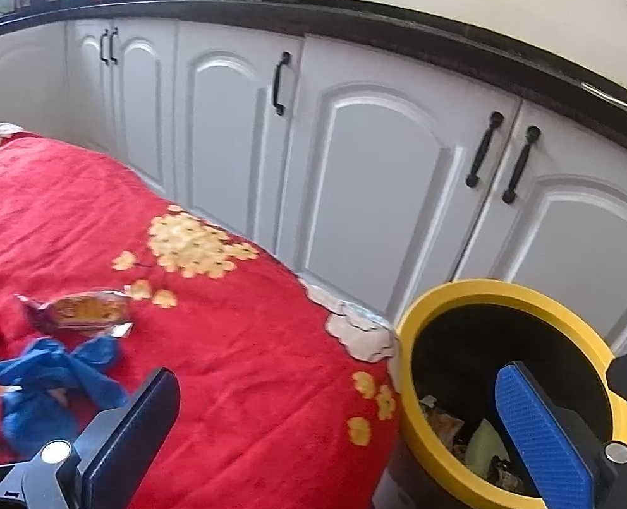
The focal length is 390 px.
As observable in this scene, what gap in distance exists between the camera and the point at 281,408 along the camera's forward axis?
0.204m

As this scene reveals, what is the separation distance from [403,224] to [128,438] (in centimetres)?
64.6

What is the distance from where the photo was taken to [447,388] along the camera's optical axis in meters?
0.484

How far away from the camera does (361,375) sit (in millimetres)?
233

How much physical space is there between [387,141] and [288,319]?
1.524ft

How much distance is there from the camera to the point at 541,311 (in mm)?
392

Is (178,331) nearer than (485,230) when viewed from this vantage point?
Yes

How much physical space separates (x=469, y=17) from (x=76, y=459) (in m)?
1.202

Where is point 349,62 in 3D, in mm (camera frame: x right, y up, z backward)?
(57, 326, -603)

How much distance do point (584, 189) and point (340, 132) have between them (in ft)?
1.388

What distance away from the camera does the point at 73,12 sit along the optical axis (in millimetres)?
1046

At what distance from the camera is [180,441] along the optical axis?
0.179m

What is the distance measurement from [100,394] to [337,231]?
642 mm

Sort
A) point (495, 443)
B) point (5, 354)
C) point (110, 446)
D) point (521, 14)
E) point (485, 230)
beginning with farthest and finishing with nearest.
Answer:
point (521, 14)
point (485, 230)
point (495, 443)
point (5, 354)
point (110, 446)

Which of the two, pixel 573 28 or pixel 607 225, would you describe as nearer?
pixel 607 225

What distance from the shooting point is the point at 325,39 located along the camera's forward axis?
23.94 inches

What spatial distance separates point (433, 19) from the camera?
94.6 centimetres

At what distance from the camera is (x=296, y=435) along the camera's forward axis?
0.633 ft

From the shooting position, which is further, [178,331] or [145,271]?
[145,271]

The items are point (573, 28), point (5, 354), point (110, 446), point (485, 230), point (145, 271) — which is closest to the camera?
point (110, 446)

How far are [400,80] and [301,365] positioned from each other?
1.654ft

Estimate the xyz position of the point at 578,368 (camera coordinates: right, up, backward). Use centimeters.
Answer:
(30.3, -13.0, -35.7)

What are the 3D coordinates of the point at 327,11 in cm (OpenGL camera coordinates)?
(1.9, 40.8, -56.0)
